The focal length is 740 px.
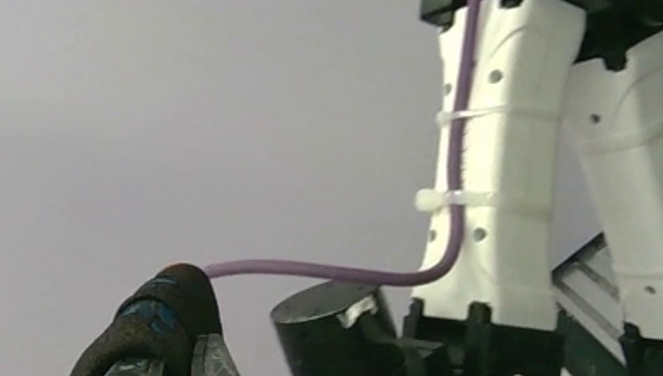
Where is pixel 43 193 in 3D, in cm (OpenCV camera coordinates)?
(-29.7, 0.5, 73.3)

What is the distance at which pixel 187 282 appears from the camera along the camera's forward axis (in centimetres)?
13.8

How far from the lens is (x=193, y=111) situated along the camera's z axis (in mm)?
746

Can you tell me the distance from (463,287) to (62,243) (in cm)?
49.6

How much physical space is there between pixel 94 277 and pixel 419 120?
380mm

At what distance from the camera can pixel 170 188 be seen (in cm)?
76.0

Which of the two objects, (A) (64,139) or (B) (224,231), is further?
(B) (224,231)

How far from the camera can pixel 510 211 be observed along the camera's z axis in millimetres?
410

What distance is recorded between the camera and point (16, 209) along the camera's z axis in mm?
730

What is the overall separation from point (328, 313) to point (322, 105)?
1.480 ft

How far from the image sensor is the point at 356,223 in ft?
2.666

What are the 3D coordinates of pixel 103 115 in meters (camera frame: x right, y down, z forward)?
(-0.229, -0.073, 0.726)

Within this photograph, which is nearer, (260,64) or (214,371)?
(214,371)

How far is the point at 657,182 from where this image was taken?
48.3 centimetres

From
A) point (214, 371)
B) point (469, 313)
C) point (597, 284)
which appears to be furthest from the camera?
point (597, 284)

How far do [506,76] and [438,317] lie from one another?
0.132 m

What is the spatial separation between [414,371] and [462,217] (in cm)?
9.3

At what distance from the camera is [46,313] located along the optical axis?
30.16 inches

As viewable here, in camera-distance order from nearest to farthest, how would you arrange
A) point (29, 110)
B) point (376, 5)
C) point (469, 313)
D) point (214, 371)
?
1. point (214, 371)
2. point (469, 313)
3. point (29, 110)
4. point (376, 5)

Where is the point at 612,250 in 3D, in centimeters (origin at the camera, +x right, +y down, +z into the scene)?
(18.1, 4.3, 51.8)

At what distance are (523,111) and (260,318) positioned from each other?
0.475 m

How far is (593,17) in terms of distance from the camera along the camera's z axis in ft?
1.477

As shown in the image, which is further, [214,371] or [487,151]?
[487,151]
